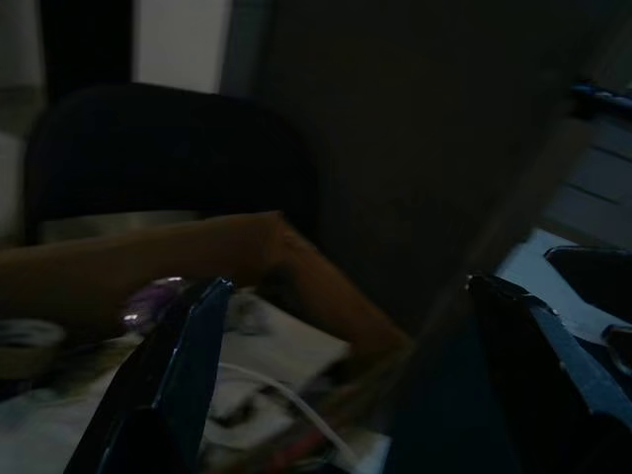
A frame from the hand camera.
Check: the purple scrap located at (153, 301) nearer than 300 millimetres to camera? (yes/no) no
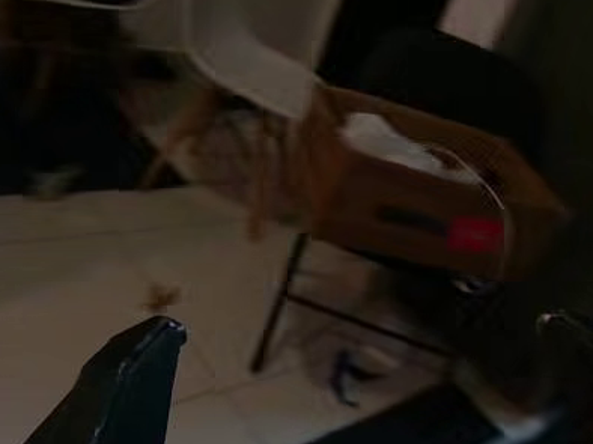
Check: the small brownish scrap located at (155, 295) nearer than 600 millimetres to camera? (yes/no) no
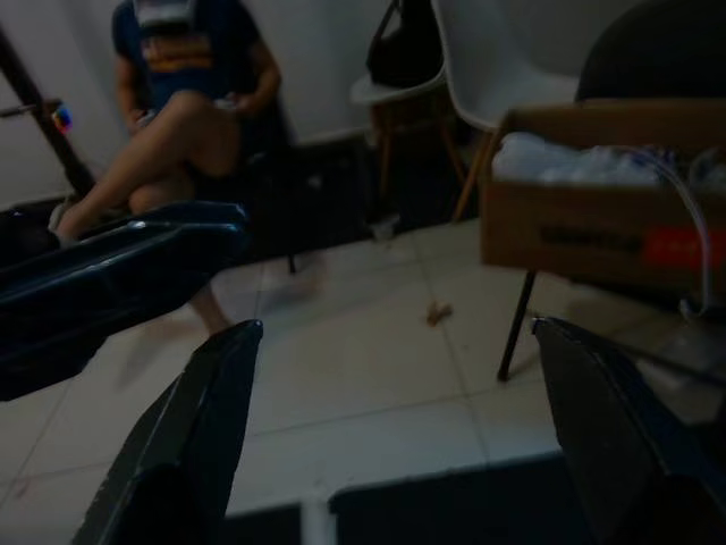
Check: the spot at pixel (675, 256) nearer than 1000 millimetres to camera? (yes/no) yes
